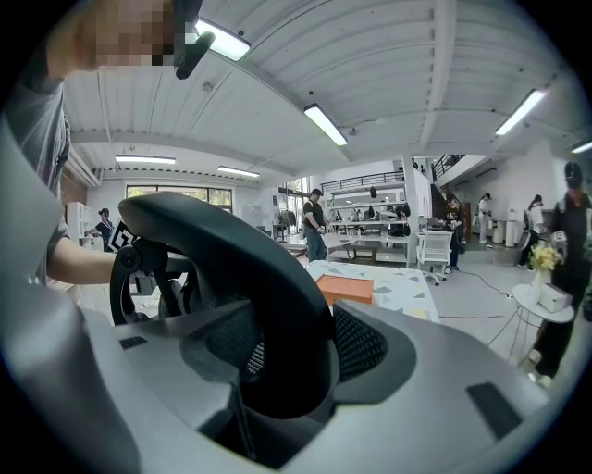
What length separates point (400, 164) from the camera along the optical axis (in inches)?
245.85

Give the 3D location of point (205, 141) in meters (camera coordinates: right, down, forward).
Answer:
(-1.837, -1.896, 2.219)

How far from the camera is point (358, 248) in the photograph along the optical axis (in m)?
2.395

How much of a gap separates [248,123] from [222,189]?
3410 mm

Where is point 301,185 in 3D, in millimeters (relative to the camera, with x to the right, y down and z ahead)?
(190, -2049, 5630)

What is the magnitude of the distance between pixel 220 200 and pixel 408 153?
5.961m

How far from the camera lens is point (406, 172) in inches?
103.33

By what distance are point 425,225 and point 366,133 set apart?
3636mm

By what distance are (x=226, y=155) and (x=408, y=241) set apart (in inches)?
177.66

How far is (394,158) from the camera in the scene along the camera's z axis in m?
2.892

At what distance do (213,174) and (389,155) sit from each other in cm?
531.2

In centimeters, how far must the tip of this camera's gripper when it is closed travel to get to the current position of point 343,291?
48.0

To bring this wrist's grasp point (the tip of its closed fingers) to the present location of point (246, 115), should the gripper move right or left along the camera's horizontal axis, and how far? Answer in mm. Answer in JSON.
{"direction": "left", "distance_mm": 786}

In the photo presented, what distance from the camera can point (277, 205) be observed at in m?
5.502

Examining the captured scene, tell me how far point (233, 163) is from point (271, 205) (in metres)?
2.456

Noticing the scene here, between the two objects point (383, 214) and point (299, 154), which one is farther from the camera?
point (299, 154)

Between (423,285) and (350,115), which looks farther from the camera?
(350,115)

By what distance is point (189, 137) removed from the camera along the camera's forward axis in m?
1.933

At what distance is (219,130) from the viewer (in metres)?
1.978

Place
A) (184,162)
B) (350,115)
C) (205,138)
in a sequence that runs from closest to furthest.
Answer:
(350,115) → (205,138) → (184,162)

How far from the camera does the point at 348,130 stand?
2.264 m

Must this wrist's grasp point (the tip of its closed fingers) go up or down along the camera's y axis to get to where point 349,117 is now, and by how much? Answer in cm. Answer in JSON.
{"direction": "up", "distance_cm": 207.1}

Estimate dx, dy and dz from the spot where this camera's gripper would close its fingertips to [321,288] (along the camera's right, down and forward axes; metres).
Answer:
(0.111, 0.171, 0.450)

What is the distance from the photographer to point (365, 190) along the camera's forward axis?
10.586 ft

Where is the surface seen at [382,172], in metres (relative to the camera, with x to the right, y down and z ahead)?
(4.639, -3.351, 6.478)

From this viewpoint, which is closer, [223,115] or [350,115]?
[223,115]

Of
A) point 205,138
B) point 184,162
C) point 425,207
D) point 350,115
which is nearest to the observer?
point 350,115
